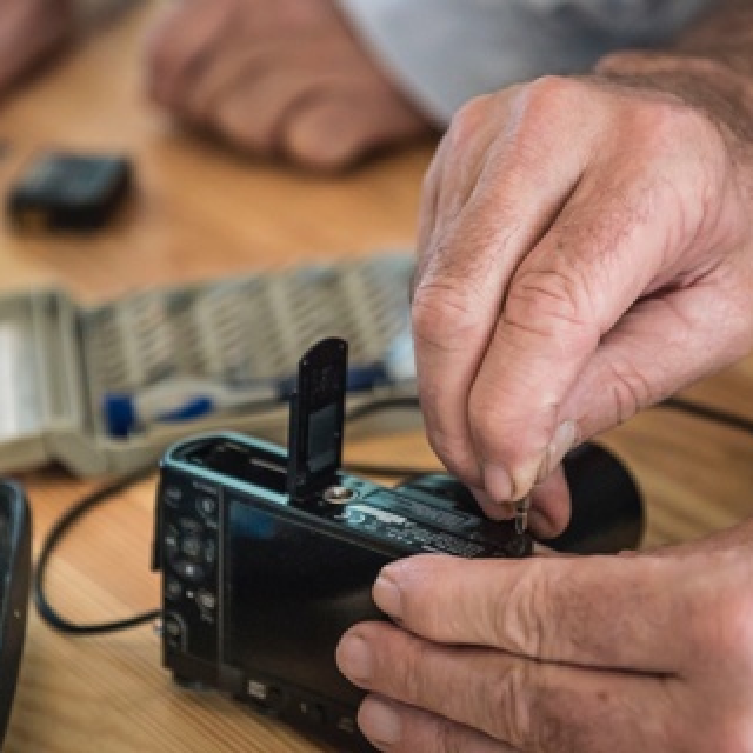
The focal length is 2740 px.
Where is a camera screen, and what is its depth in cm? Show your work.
Position in the image: (295, 598)
Edges: (264, 511), (328, 697)
Span in the image = √((328 − 264)² + (697 − 511)²) = 197 px
True span ≈ 5.0 cm
Depth = focal length × true span ÷ span in the image = 2740 × 5.0 ÷ 197 = 69.5 cm
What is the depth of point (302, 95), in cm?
109.0
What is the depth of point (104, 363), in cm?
91.2
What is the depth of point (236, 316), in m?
0.941
